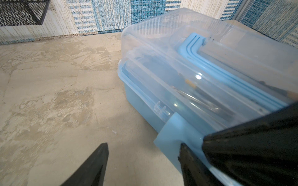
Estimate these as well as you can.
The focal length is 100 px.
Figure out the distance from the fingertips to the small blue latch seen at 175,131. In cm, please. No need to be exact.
3 cm
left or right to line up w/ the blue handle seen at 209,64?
right
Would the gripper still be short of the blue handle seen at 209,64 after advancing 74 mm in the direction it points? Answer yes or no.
no
